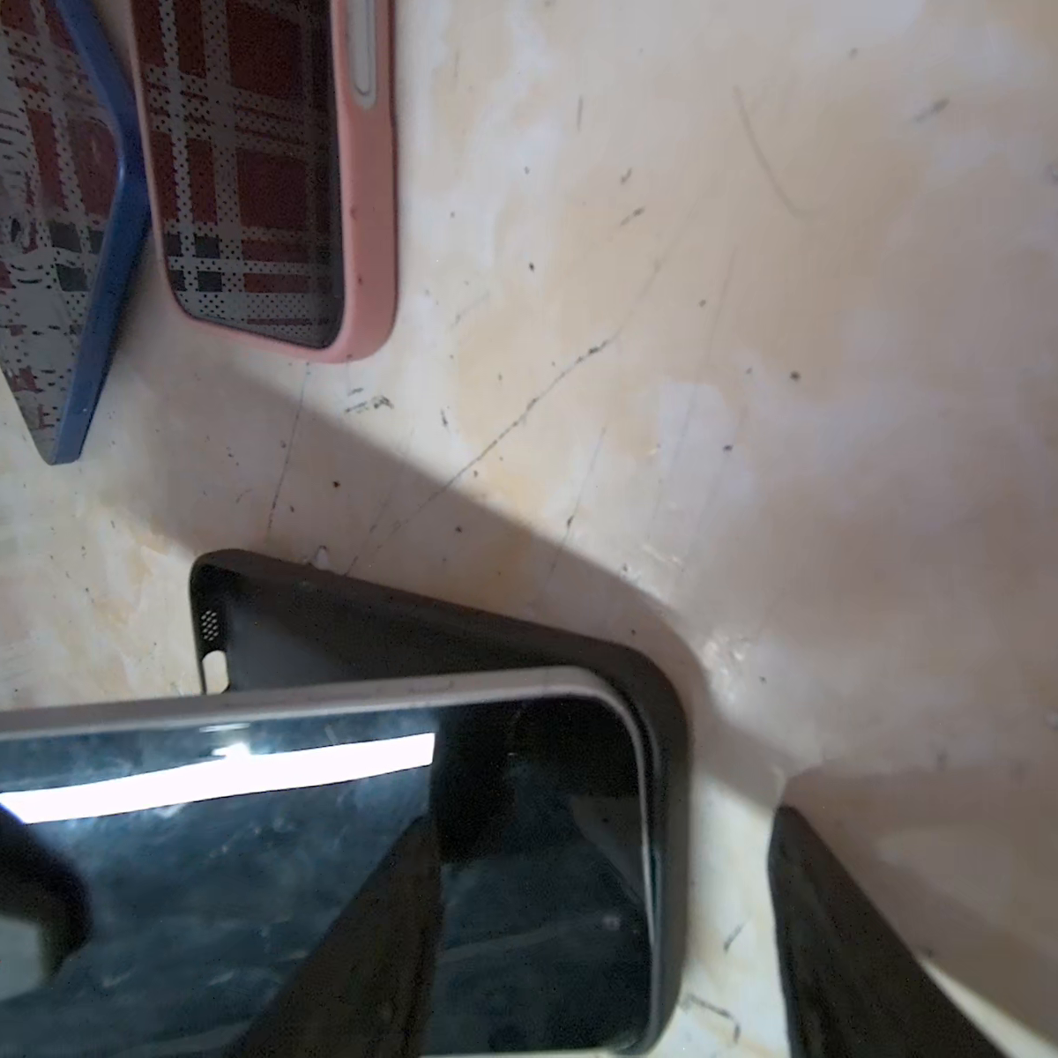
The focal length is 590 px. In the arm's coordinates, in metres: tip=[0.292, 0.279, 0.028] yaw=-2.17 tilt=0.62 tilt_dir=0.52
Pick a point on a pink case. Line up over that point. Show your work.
Pink case: pixel (367, 226)
Spot straight below the gripper: (608, 834)
Gap right in the picture ≈ -0.051 m
Gap up in the picture ≈ 0.095 m
Picture right, in the arm's axes = (cos(yaw), sin(yaw)) = (cos(-2.17), sin(-2.17)) = (-0.564, -0.826)
Picture up, in the arm's axes = (-sin(yaw), cos(yaw)) = (0.826, -0.564)
Move = gap right × picture right + gap up × picture up = -0.051 × (-0.564, -0.826) + 0.095 × (0.826, -0.564) = (0.107, -0.011) m
Goal = tip + move = (0.292, 0.279) + (0.107, -0.011) = (0.399, 0.268) m
Length of the move = √(0.107² + (-0.011)²) = 0.108 m
Lined up to begin with (within 0.02 m)? 0.108 ≥ 0.02, so no
